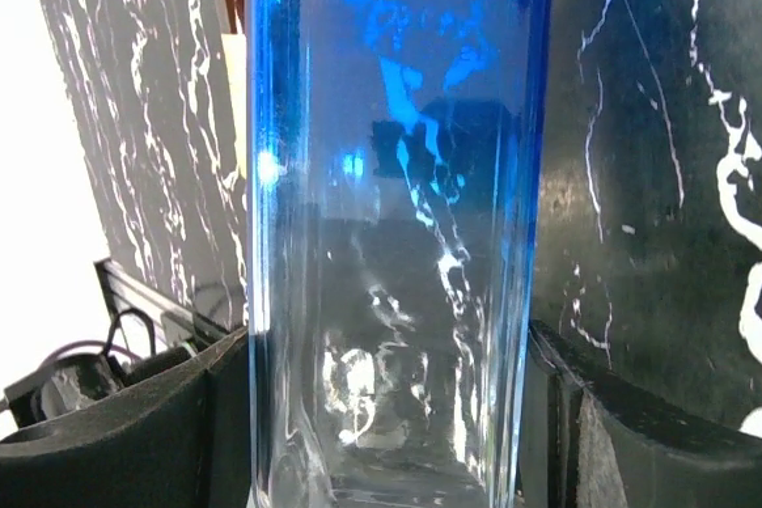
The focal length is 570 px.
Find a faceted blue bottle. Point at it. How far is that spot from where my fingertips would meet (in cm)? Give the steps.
Where the fingertips would meet: at (393, 331), depth: about 14.9 cm
Faceted blue bottle: at (397, 28), depth: about 10.1 cm
Ahead = object depth - fingertip depth = 10.1 - 14.9 = -4.8 cm
Right of the fingertips: about 0.3 cm
Down from the fingertips: about -6.0 cm
Straight-line distance = sqrt(ahead^2 + right^2 + down^2) = sqrt((-4.8)^2 + 0.3^2 + (-6.0)^2) = 7.7 cm
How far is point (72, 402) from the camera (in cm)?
43.1
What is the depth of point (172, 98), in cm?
41.8
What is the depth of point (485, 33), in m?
0.10
